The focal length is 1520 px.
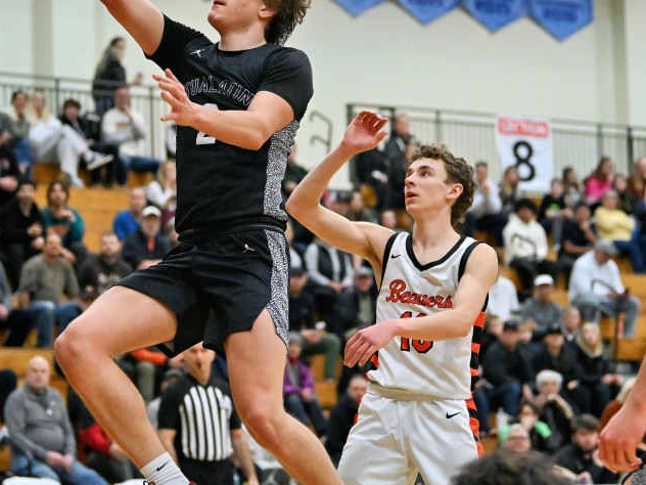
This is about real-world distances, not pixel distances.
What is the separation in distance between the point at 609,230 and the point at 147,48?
53.4 ft

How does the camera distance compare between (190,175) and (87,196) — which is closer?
(190,175)

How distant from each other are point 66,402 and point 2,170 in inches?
176

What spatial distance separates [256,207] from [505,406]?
1052 cm

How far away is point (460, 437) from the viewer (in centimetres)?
640

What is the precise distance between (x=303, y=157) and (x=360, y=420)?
53.7 ft

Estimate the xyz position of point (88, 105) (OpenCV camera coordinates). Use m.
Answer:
(-3.21, -1.87, 20.70)

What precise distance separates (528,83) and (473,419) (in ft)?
63.0

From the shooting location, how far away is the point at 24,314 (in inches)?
589

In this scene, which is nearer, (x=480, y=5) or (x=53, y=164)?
(x=53, y=164)

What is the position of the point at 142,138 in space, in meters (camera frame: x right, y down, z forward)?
(-2.35, -1.35, 19.76)

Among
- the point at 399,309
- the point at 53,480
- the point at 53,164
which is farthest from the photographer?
the point at 53,164

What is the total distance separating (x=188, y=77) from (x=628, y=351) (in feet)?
47.8

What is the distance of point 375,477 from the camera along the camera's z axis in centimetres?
639

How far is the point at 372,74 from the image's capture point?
23.9 m

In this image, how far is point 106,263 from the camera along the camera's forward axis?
1572 centimetres

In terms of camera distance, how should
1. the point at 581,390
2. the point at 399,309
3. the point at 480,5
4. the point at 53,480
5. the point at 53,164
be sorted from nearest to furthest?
1. the point at 399,309
2. the point at 53,480
3. the point at 581,390
4. the point at 53,164
5. the point at 480,5

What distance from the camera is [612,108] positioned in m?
25.6

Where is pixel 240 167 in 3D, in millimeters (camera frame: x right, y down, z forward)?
(-297, -271, 5491)

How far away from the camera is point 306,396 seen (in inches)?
593

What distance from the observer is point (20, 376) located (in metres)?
14.7

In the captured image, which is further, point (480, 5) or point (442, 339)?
point (480, 5)

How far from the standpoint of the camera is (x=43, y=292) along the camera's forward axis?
50.3 feet
